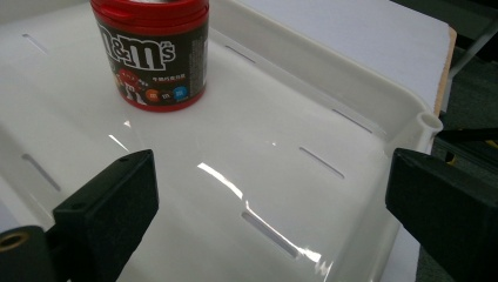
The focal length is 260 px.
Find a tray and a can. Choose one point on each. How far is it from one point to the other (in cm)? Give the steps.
Tray: at (274, 153), depth ≈ 17.6 cm
Can: at (153, 31), depth ≈ 13.2 cm
Difference in the image plane ≈ 9.4 cm
Depth difference = 17.6 - 13.2 = 4.4 cm
Straight-line distance = √(difference in the image plane² + depth difference²) = √(9.4² + 4.4²) = 10.4 cm
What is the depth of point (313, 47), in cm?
20.5
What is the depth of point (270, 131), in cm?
18.8
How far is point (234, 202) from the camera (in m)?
0.150
